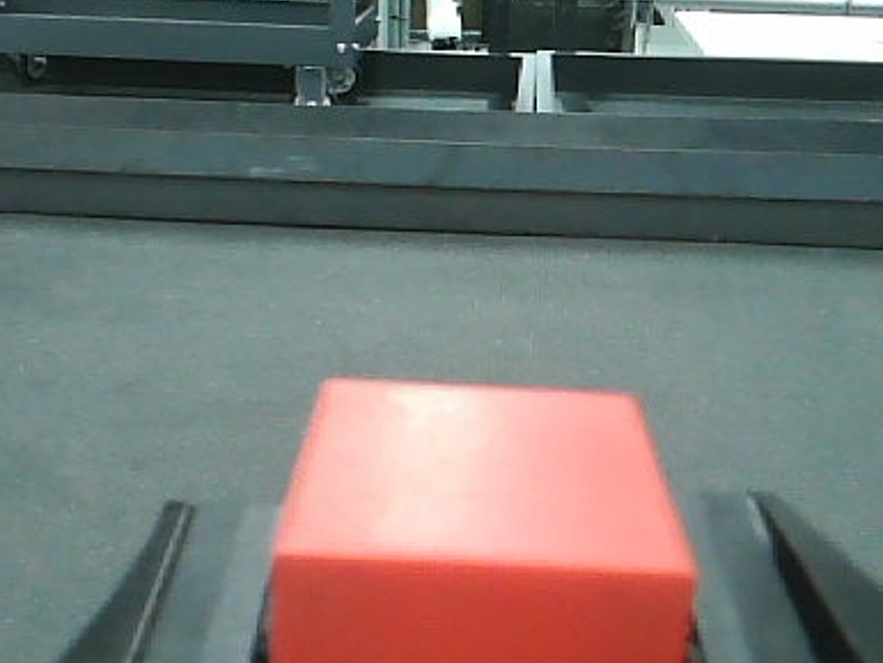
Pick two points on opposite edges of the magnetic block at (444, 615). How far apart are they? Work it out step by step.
Real size ≈ 3.4 cm
Endpoints: (269, 615), (691, 615)
Size in the image = 691 − 269 = 422 px
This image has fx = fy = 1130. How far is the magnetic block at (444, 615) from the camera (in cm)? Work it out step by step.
Depth = focal length × real size / size in the image = 1130 × 3.4 / 422 = 9.1 cm
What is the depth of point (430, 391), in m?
0.117
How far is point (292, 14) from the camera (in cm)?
180.4
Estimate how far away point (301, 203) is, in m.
0.952
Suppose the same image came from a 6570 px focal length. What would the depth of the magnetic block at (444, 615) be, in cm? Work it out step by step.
Depth = focal length × real size / size in the image = 6570 × 3.4 / 422 = 52.9 cm
